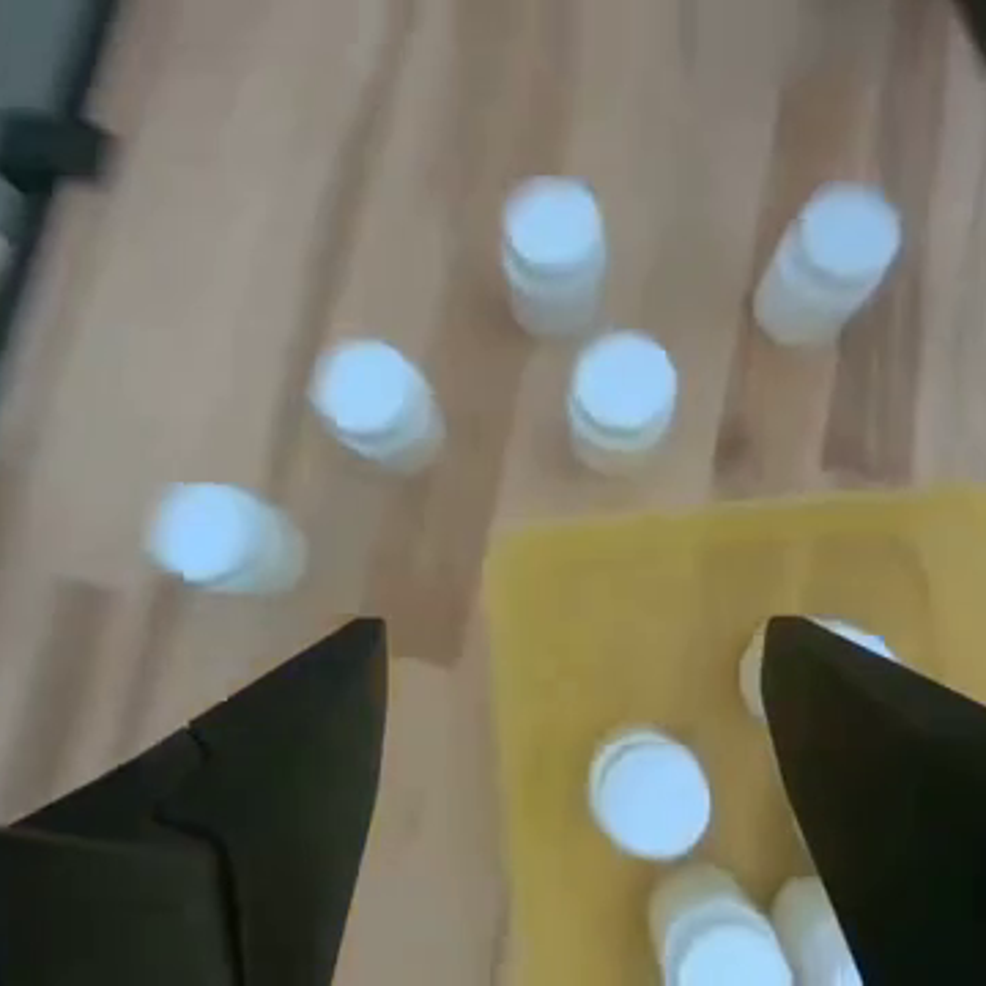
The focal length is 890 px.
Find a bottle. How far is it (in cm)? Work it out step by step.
Location: (839, 245)
Edges: (784, 233), (870, 298)
Size in the image = √((870 − 784)² + (298 − 233)²) = 108 px
Physical size ≈ 4.0 cm
Distance = focal length × physical size ÷ size in the image = 890 × 4.0 ÷ 108 = 33.0 cm
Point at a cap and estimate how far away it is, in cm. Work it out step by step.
Location: (628, 379)
Edges: (573, 382), (675, 382)
Size in the image = 675 − 573 = 102 px
Physical size ≈ 3.6 cm
Distance = focal length × physical size ÷ size in the image = 890 × 3.6 ÷ 102 = 31.4 cm
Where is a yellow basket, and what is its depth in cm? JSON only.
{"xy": [634, 598], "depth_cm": 36.8}
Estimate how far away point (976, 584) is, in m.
0.360
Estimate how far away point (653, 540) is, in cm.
37.1
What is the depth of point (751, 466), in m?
0.376
